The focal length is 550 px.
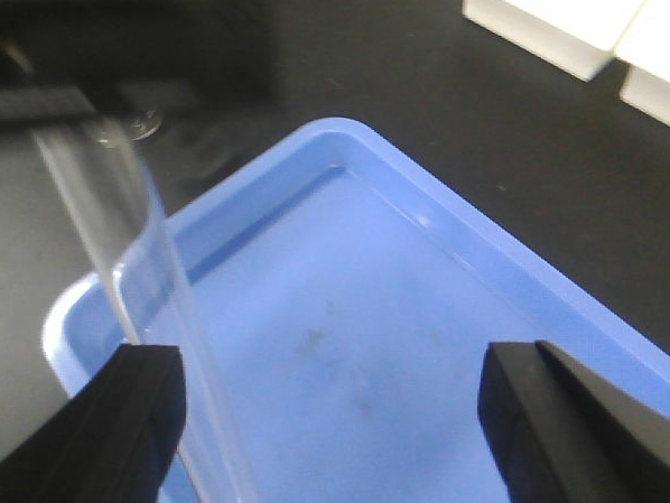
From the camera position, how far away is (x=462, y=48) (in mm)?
500

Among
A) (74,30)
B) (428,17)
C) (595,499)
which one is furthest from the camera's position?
(428,17)

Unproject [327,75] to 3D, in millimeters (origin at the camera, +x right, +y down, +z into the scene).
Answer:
(-6, -156, 490)

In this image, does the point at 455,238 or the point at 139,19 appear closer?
the point at 139,19

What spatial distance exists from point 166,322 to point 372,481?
162mm

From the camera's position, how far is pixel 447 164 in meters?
0.427

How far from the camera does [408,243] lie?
389 mm

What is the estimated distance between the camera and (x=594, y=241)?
0.384 metres

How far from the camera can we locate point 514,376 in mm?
99

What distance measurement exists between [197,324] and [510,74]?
33.3 centimetres

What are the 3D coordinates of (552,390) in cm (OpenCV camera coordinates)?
(3.7, 2.4, 9.6)

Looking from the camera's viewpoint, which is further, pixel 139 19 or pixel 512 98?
pixel 512 98

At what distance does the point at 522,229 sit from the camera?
0.392 meters

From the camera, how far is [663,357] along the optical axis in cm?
30.8

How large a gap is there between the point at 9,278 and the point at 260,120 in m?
0.221

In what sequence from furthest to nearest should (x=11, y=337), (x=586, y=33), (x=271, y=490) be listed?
(x=586, y=33)
(x=11, y=337)
(x=271, y=490)

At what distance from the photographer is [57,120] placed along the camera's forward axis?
0.377 ft

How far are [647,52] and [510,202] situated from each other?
143 mm

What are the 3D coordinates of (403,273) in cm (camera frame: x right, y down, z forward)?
(4.7, 1.5, 37.8)

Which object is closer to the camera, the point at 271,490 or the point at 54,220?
the point at 271,490

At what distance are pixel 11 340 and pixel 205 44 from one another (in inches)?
12.83

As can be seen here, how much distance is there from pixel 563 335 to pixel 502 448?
0.865 feet

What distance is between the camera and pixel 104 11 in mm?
125
